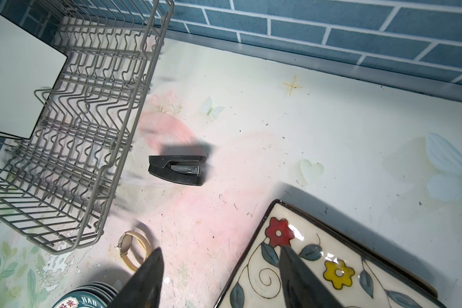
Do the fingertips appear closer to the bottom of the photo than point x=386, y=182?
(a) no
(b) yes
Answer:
(b)
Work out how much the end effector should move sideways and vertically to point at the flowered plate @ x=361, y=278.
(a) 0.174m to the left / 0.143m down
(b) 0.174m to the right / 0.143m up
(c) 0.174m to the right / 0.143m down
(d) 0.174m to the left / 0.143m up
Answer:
(c)
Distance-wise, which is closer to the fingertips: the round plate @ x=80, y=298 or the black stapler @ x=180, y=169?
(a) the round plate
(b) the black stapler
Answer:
(b)
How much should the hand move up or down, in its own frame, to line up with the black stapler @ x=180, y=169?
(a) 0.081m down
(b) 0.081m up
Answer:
(a)
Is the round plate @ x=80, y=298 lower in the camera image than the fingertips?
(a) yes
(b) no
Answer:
(a)
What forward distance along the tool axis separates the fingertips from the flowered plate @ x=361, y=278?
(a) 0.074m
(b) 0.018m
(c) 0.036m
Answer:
(a)
